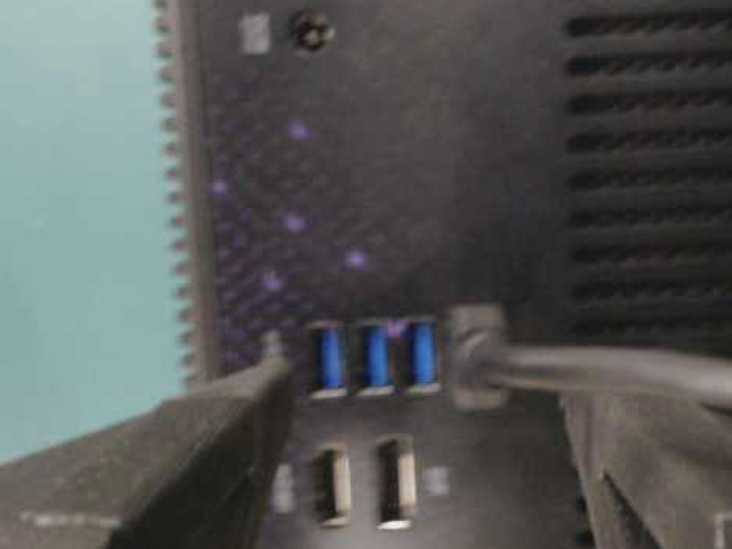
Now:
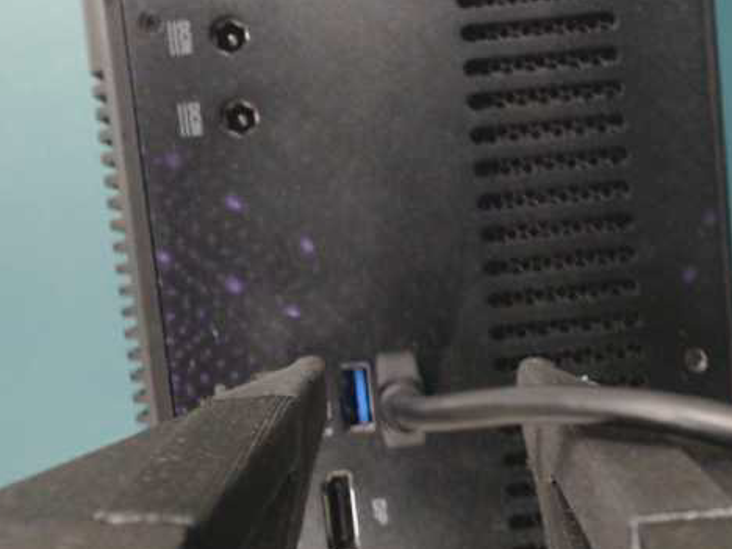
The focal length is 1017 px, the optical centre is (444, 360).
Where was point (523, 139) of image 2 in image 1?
[627, 76]
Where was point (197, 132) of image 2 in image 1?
[263, 48]
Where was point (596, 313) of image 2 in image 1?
[695, 277]
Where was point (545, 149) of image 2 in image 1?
[652, 89]
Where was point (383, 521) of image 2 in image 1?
[442, 492]
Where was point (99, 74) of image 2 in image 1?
out of view
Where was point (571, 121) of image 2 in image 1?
[686, 53]
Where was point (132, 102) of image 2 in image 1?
[194, 12]
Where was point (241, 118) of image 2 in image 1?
[312, 34]
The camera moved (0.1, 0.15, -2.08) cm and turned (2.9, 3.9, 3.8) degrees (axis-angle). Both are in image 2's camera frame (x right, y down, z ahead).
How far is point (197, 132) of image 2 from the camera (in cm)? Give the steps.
Same point in image 1: (263, 48)
Lens distortion: small
Corrected for the turn = (263, 48) rotated by (-2.9, -3.9, -3.8) degrees = (175, 114)
Shift in x = 175 - 197 = -22 px
Pixels from centre = 175 - 444 = -269 px
Depth = (focal length · move right - pixels from centre · move ahead) / shift = (1017 · 0.1 - (-269) · (-2.08)) / (-22) = (101.7 - 559.52) / (-22) = -457.82 / (-22) = 20.8 cm
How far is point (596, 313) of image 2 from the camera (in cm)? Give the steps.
Same point in image 1: (695, 277)
Lens distortion: small
Corrected for the turn = (695, 277) rotated by (-2.9, -3.9, -3.8) degrees = (618, 316)
Shift in x = 618 - 596 = 22 px
Pixels from centre = 618 - 444 = 174 px
Depth = (focal length · move right - pixels from centre · move ahead) / shift = (1017 · 0.1 - 174 · (-2.08)) / 22 = (101.7 - (-361.92)) / 22 = 463.62 / 22 = 21.1 cm
